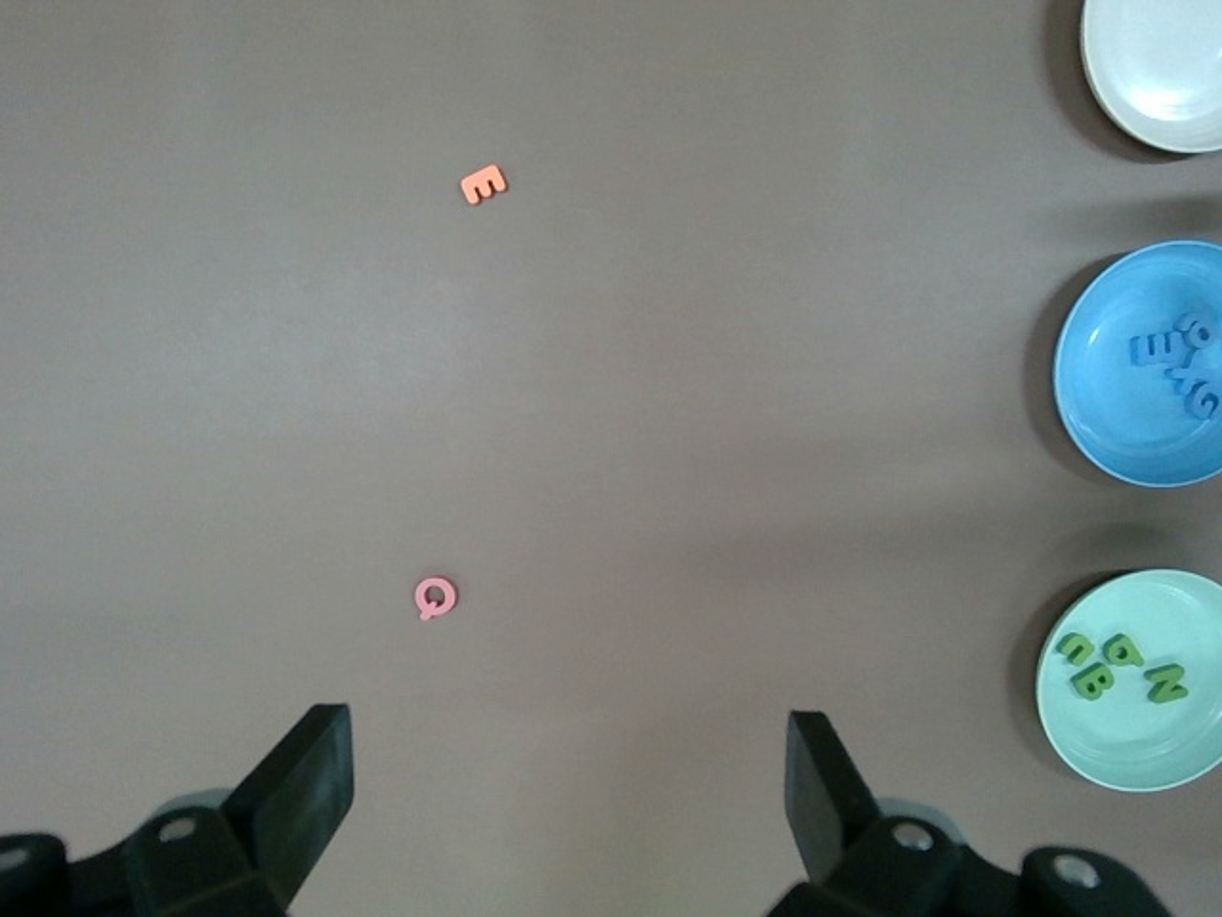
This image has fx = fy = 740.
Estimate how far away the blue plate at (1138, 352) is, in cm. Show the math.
Real size ≈ 18.9 cm
Edge pixels: (1137, 251), (1137, 484)
Size in pixels = 484 − 251 = 233 px
Distance = focal length × real size / size in pixels = 740 × 18.9 / 233 = 60.0 cm
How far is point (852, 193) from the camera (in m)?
0.594
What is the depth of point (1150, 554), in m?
0.640
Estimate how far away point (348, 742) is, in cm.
15.0
